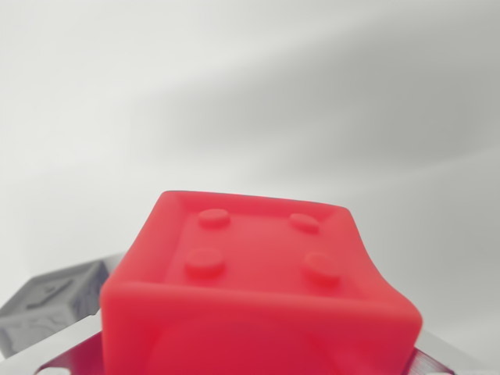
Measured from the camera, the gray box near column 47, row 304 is 234 mm away.
